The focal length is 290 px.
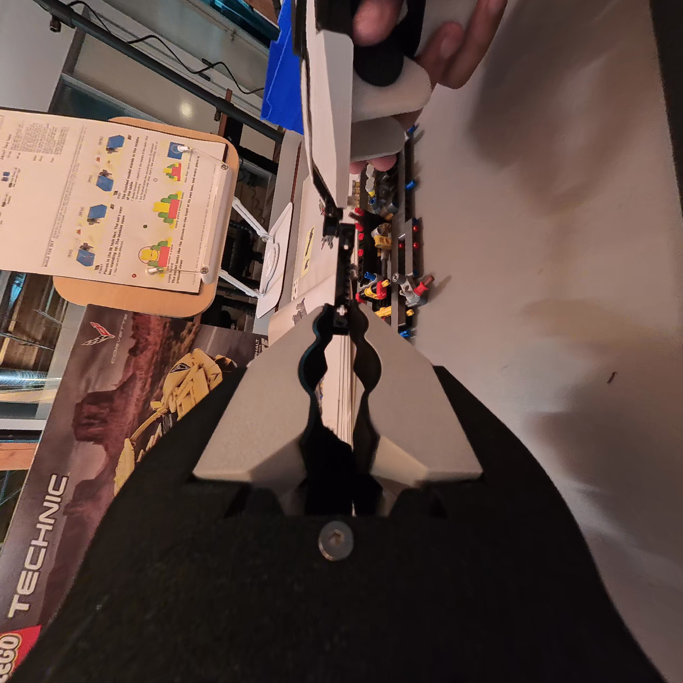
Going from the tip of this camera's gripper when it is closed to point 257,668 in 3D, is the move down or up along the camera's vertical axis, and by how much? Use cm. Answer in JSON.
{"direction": "down", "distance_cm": 5.7}

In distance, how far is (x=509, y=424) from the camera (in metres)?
0.15

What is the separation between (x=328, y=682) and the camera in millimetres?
36

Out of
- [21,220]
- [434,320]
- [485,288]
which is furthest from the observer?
[21,220]

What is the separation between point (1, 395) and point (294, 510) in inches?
189.81

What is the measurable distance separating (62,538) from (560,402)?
17.81 inches

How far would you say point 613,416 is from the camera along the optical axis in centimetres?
11.7

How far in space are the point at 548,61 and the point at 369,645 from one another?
0.27 m

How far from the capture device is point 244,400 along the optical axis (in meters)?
0.08

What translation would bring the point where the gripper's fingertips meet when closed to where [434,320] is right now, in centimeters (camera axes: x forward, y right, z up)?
(5.5, 6.7, 0.1)

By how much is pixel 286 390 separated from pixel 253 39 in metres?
6.29

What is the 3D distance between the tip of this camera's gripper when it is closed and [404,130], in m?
0.13

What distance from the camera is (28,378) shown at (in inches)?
139.91

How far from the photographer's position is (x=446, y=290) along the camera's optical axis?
20.4 cm

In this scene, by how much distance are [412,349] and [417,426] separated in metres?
0.04

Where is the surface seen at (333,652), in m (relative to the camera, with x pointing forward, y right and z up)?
(0.038, -0.001, -0.042)

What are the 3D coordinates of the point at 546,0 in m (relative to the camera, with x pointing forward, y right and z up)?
(0.176, 0.126, 0.209)

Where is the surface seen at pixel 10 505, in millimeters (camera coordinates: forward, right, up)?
(3465, -4007, -1981)

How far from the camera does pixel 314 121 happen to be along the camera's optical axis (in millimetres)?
134

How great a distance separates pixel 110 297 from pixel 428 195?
48.7cm

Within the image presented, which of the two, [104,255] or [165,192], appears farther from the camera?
[165,192]

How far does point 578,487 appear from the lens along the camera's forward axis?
123 millimetres

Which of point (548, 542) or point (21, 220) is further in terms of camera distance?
point (21, 220)

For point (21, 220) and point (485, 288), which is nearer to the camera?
point (485, 288)

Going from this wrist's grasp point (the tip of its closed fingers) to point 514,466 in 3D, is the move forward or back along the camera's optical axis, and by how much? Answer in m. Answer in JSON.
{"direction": "back", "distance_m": 0.087}

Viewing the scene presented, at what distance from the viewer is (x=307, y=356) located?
100mm

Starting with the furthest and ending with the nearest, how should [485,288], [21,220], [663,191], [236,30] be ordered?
[236,30]
[21,220]
[485,288]
[663,191]
